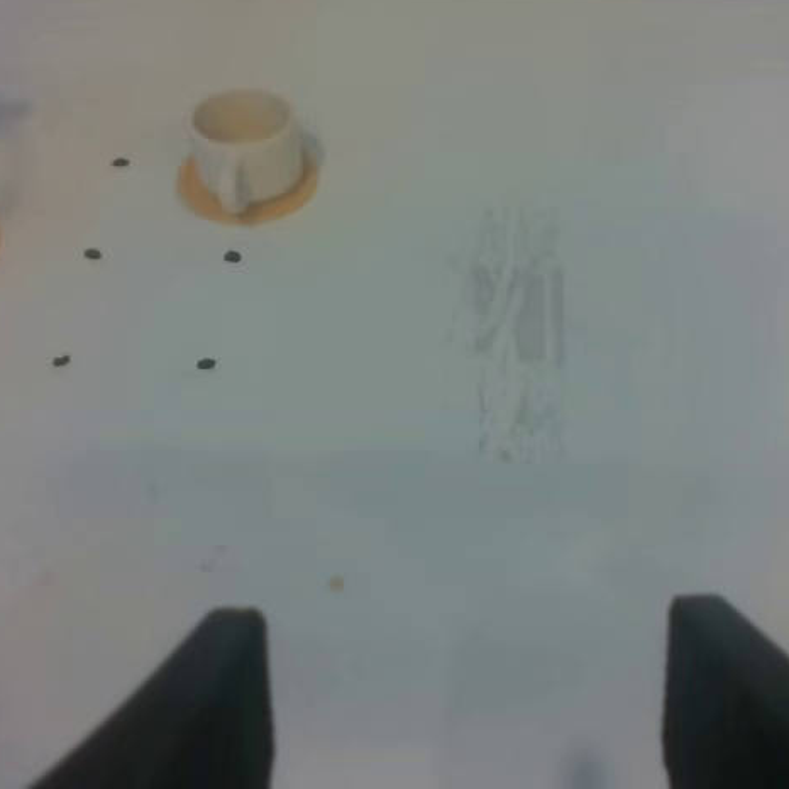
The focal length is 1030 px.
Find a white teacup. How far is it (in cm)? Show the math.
Position in the image: (246, 132)
Endpoints: (222, 93), (269, 198)
Span in the image = √((269 - 222)² + (198 - 93)²) = 115 px
Physical span ≈ 6.1 cm
Distance = focal length × physical span / span in the image = 1030 × 6.1 / 115 = 54.6 cm
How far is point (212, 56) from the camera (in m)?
0.636
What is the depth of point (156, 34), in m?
0.652
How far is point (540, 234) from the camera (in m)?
0.527
